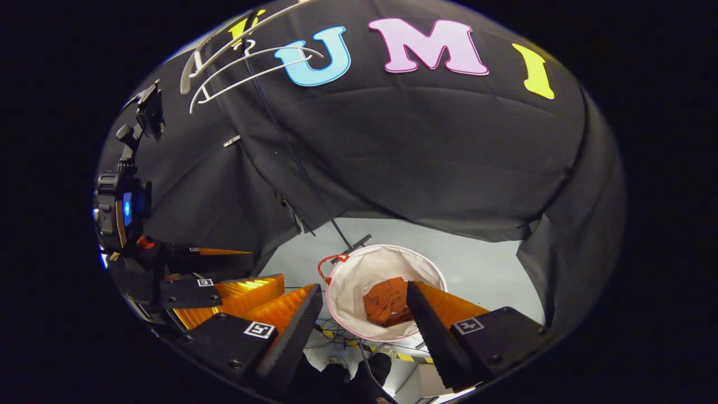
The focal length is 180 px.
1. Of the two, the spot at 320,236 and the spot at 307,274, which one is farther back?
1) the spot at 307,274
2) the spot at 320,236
2
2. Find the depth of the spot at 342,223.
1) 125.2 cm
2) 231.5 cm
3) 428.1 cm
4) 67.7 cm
1
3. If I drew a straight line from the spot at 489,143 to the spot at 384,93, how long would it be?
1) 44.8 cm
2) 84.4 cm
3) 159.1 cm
1
